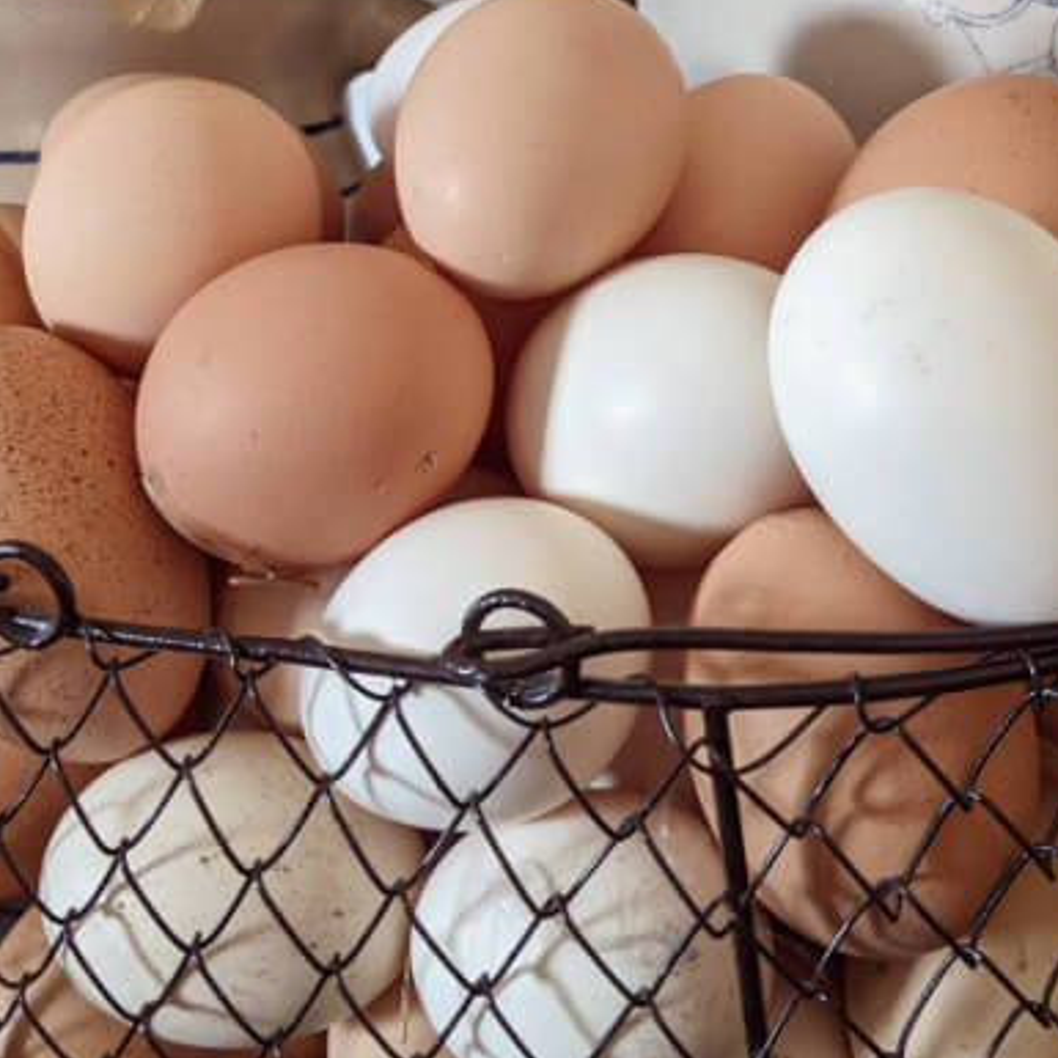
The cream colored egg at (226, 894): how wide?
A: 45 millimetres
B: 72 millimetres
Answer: A
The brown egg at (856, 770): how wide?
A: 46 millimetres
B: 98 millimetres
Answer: A
